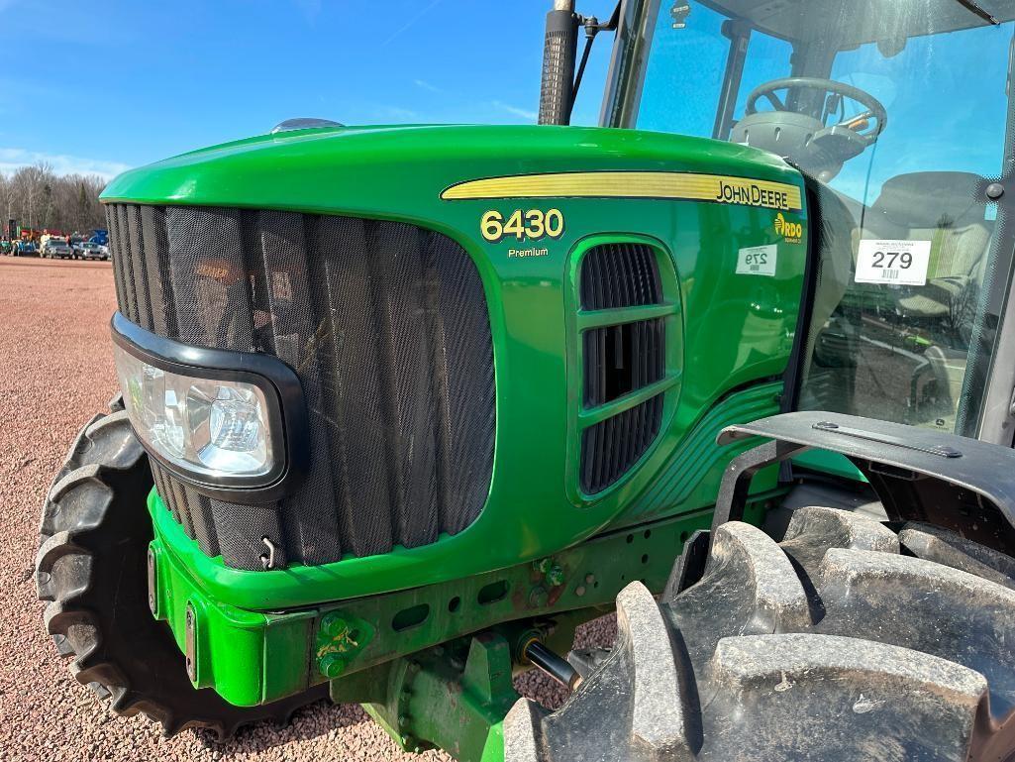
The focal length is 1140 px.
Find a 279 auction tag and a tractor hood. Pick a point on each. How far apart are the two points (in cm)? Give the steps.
279 auction tag: pixel (893, 263), depth: about 304.8 cm
Tractor hood: pixel (412, 166), depth: about 230.9 cm
Gap in the image plane: about 123.4 cm
Depth gap = 304.8 - 230.9 = 73.9 cm
Total distance = sqrt(gap in the image plane^2 + depth gap^2) = sqrt(123.4^2 + 73.9^2) = 143.8 cm
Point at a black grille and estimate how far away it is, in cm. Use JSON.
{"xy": [346, 360], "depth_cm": 231.5}
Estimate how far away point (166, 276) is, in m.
2.328
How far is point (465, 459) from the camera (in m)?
2.477
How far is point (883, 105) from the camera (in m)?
3.110
